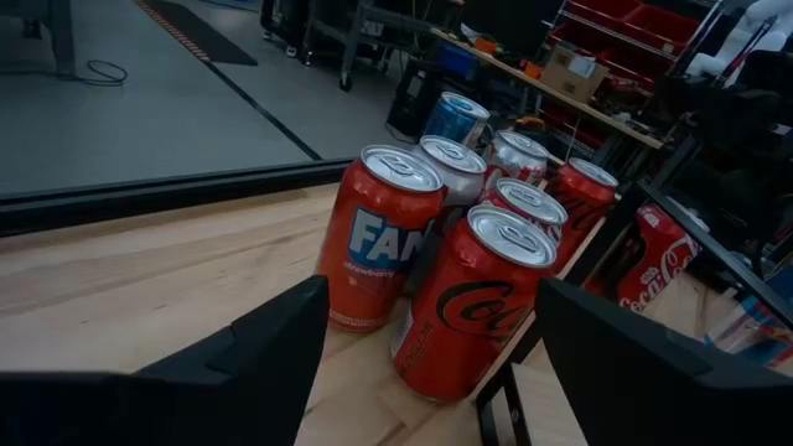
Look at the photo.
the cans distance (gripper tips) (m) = 0.116
